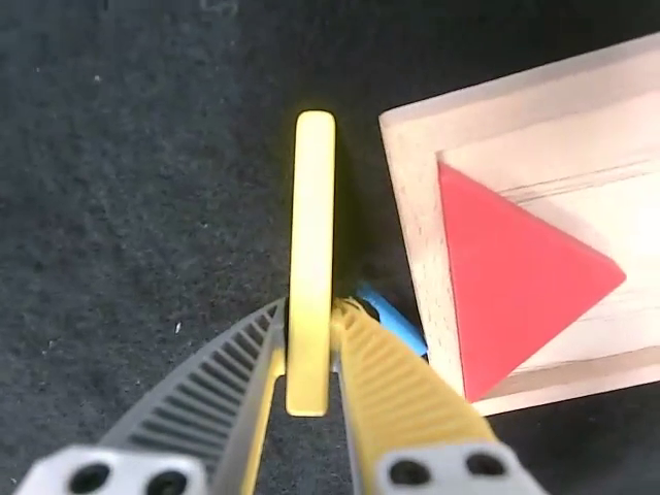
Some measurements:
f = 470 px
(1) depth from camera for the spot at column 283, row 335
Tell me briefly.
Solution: In camera coordinates, the spot at column 283, row 335 has a depth of 11.6 cm.
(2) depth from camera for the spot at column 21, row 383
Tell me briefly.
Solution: In camera coordinates, the spot at column 21, row 383 has a depth of 14.7 cm.
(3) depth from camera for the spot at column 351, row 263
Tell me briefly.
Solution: In camera coordinates, the spot at column 351, row 263 has a depth of 13.4 cm.
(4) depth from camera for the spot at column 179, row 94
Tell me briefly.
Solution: In camera coordinates, the spot at column 179, row 94 has a depth of 9.4 cm.
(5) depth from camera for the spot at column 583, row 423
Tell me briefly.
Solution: In camera coordinates, the spot at column 583, row 423 has a depth of 18.8 cm.
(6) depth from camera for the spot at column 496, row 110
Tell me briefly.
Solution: In camera coordinates, the spot at column 496, row 110 has a depth of 10.4 cm.
